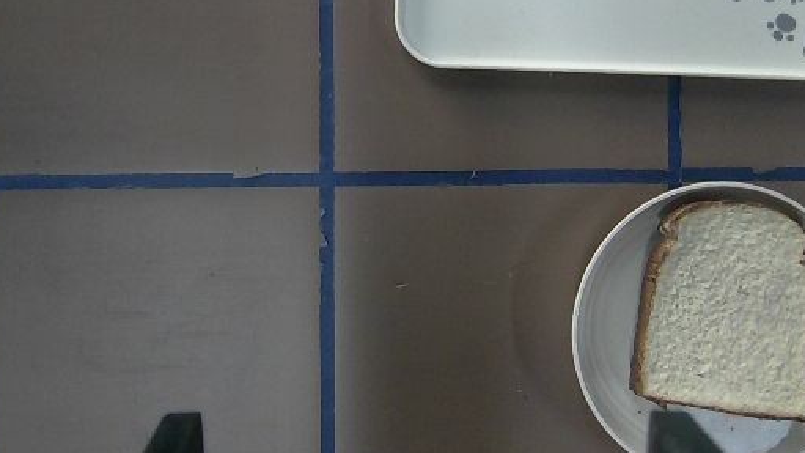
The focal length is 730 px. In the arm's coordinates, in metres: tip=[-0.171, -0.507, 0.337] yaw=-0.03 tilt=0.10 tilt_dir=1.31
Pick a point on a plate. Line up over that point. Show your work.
Plate: at (761, 449)
Where the gripper would land: (370, 248)
Error right in the image ≈ 0.261 m
Error up in the image ≈ -0.136 m
Image right, in the arm's axes = (cos(yaw), sin(yaw)) = (cos(-0.03), sin(-0.03)) = (1.000, -0.030)
Image up, in the arm's axes = (-sin(yaw), cos(yaw)) = (0.030, 1.000)
Move = error right × image right + error up × image up = 0.261 × (1.000, -0.030) + (-0.136) × (0.030, 1.000) = (0.257, -0.144) m
New position = tip + move = (-0.171, -0.507) + (0.257, -0.144) = (0.086, -0.651) m
Length of the move = √(0.257² + (-0.144)²) = 0.295 m
Lined up to begin with (within 0.02 m)? 0.295 ≥ 0.02, so no
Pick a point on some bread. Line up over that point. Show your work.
Bread: at (724, 335)
Where the gripper would land: (370, 248)
Error right in the image ≈ 0.228 m
Error up in the image ≈ -0.055 m
Image right, in the arm's axes = (cos(yaw), sin(yaw)) = (cos(-0.03), sin(-0.03)) = (1.000, -0.030)
Image up, in the arm's axes = (-sin(yaw), cos(yaw)) = (0.030, 1.000)
Move = error right × image right + error up × image up = 0.228 × (1.000, -0.030) + (-0.055) × (0.030, 1.000) = (0.226, -0.062) m
New position = tip + move = (-0.171, -0.507) + (0.226, -0.062) = (0.055, -0.569) m
Length of the move = √(0.226² + (-0.062)²) = 0.234 m
Lined up to begin with (within 0.02 m)? 0.234 ≥ 0.02, so no
